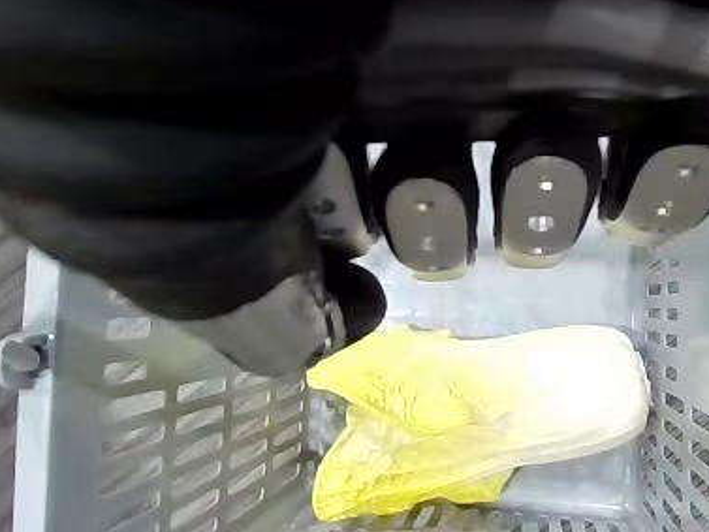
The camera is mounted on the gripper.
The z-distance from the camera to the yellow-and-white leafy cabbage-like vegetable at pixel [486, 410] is 33 centimetres.
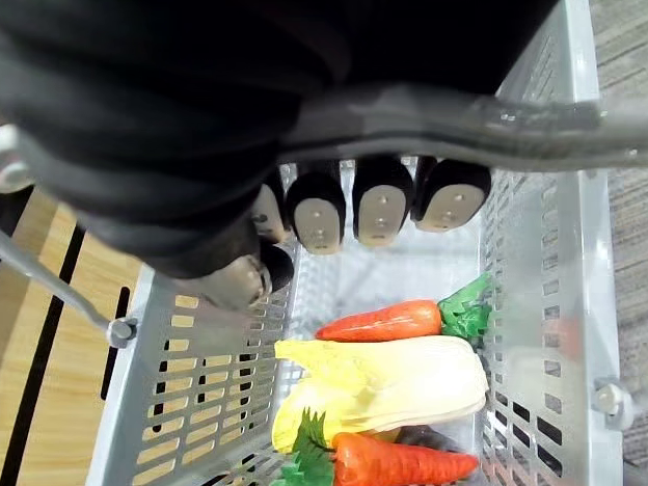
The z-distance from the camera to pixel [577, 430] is 10 centimetres.
